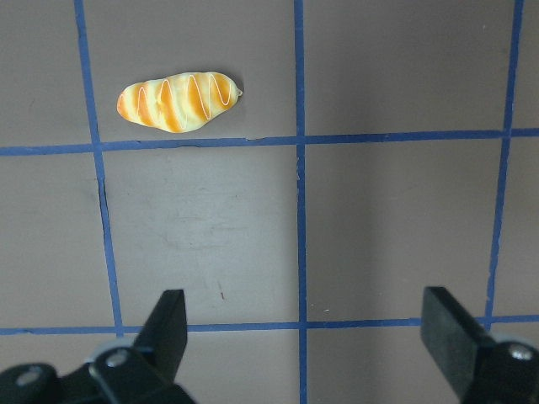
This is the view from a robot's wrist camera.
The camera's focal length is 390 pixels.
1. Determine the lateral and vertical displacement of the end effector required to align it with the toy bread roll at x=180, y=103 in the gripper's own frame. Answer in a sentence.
The alignment correction needed for the toy bread roll at x=180, y=103 in the end effector's frame is 4.7 in to the left and 3.4 in up.
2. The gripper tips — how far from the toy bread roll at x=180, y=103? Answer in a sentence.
Measured from the fingertips, the toy bread roll at x=180, y=103 is 12.4 in away.
